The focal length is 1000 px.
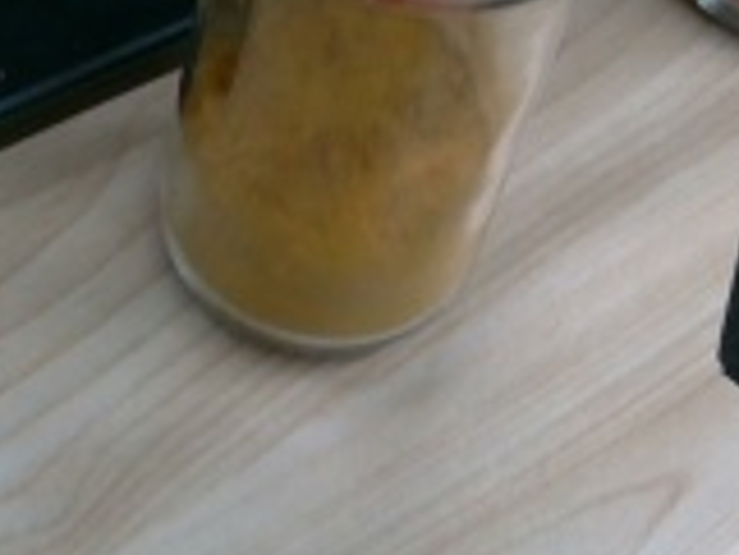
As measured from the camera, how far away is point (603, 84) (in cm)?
26.4

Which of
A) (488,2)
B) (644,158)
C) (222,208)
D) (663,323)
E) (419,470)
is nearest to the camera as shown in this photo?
(488,2)

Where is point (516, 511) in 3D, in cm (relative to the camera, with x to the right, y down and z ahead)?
(2.7, 4.4, 20.3)

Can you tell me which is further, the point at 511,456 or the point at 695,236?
the point at 695,236

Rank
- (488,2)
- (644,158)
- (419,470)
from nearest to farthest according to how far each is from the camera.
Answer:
(488,2)
(419,470)
(644,158)

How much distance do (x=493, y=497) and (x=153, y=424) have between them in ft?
0.220

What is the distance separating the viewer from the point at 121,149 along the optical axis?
0.225 metres

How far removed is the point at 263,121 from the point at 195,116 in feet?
0.067

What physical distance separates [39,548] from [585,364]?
4.60 inches

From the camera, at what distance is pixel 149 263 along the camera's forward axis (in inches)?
8.35

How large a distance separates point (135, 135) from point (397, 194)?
0.090 metres

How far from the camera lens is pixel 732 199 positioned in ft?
0.829

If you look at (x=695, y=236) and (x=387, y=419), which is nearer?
(x=387, y=419)

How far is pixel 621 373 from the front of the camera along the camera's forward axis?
223 millimetres

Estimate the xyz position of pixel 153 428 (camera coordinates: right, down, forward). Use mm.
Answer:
(-43, 30, 194)

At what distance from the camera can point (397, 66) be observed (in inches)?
5.45

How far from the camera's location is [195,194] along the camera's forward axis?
18.1cm

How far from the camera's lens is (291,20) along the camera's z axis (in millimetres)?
137

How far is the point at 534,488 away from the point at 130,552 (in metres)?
0.079

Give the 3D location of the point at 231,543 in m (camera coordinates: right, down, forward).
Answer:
(-0.026, 0.049, 0.187)

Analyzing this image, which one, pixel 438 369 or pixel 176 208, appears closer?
pixel 176 208

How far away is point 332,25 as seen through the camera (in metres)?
0.134

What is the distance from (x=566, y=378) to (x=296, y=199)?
82mm
